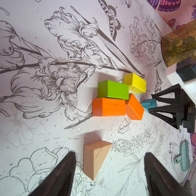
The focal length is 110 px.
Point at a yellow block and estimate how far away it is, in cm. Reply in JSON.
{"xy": [135, 82], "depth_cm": 25.8}
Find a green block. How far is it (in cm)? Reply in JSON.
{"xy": [113, 89], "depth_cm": 20.5}
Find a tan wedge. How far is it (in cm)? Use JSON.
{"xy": [95, 157], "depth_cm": 16.5}
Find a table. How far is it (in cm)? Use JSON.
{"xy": [10, 135], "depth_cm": 12.5}
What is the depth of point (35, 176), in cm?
13.7
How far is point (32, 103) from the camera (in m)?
0.142
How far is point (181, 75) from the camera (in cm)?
20.6
